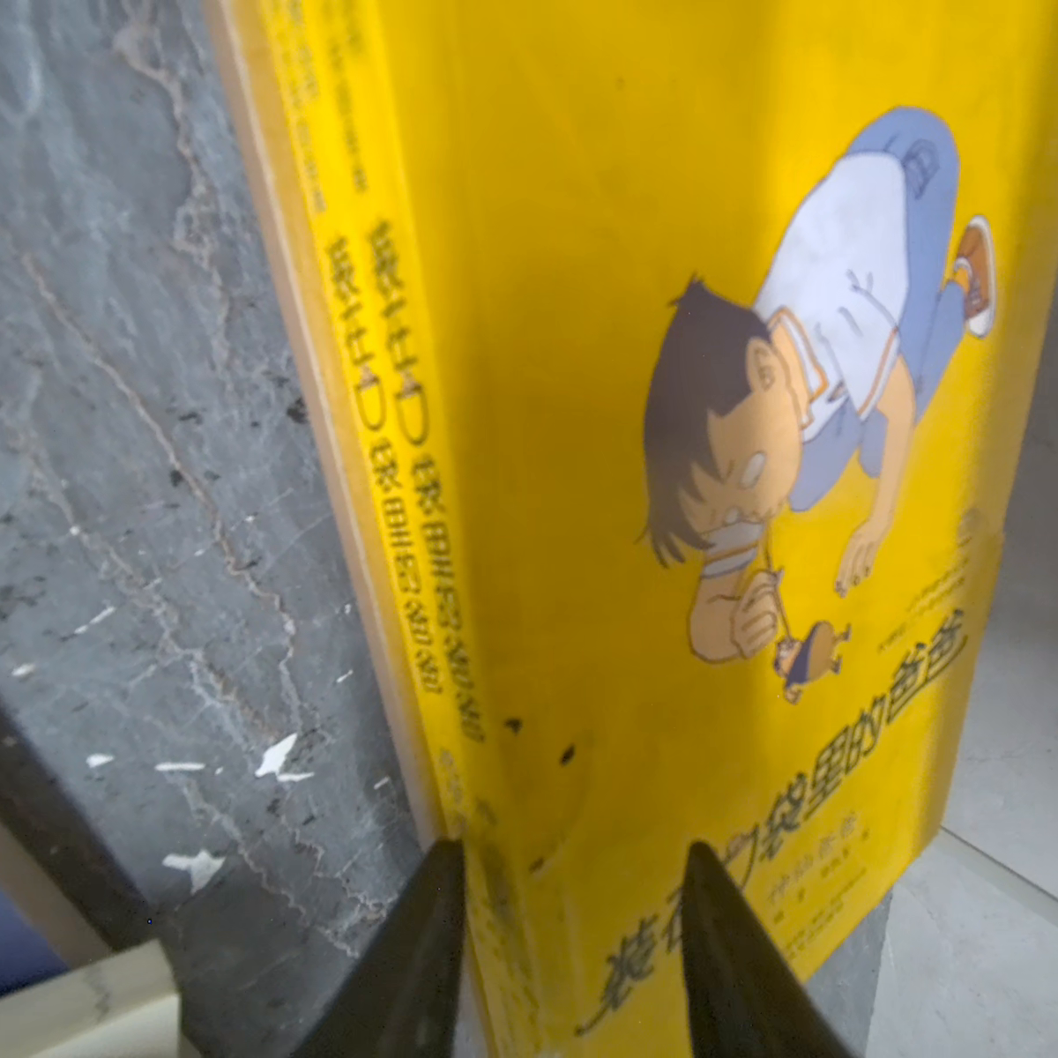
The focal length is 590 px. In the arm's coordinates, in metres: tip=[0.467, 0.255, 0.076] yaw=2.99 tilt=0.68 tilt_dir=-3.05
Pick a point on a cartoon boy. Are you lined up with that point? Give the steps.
Cartoon boy: pixel (711, 385)
Where the gripper would land, going straight down: (566, 869)
Offset right in the image: about 0.022 m
Offset up in the image: about 0.069 m
Image right, in the arm's axes = (cos(yaw), sin(yaw)) = (cos(2.99), sin(2.99)) = (-0.989, 0.151)
Image up, in the arm's axes = (-sin(yaw), cos(yaw)) = (-0.151, -0.989)
Move = offset right * image right + offset up * image up = 0.022 * (-0.989, 0.151) + 0.069 * (-0.151, -0.989) = (-0.032, -0.065) m
New position = tip + move = (0.467, 0.255) + (-0.032, -0.065) = (0.435, 0.190) m
Length of the move = sqrt((-0.032)^2 + (-0.065)^2) = 0.072 m
Lined up (within 0.02 m)? 0.072 >= 0.02, so no
